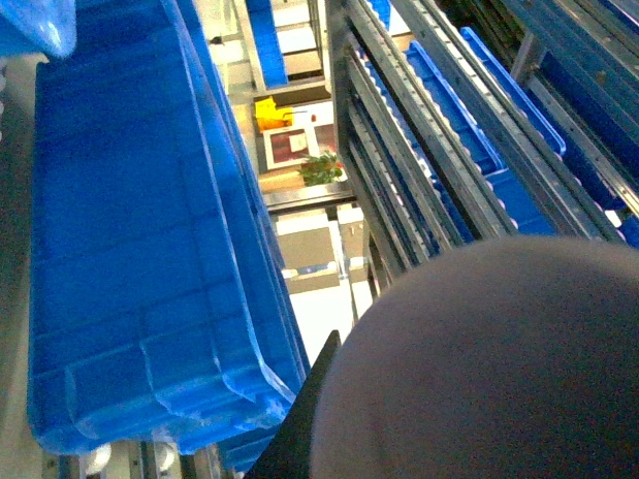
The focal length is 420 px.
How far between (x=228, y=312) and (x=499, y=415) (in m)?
0.280

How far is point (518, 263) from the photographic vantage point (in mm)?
71

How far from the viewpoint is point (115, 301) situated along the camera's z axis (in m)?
0.329

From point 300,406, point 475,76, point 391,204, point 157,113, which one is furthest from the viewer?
point 391,204

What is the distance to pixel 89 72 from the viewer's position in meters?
0.465

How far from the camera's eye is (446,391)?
63 millimetres

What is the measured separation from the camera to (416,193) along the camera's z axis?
880 mm

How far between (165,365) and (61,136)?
270 millimetres

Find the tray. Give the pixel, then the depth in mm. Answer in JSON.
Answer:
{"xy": [135, 216], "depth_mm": 368}

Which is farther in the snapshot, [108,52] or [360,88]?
[360,88]

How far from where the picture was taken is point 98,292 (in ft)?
1.094

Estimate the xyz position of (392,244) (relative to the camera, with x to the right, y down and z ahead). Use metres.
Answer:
(0.200, 0.013, 1.132)

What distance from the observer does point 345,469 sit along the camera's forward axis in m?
0.068

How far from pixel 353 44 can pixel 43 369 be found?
96.0 centimetres

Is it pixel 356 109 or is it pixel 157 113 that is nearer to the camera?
pixel 157 113

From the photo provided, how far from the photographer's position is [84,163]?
403 mm

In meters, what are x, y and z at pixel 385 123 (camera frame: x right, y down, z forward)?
(0.161, -0.283, 1.011)

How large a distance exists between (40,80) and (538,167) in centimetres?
57.4
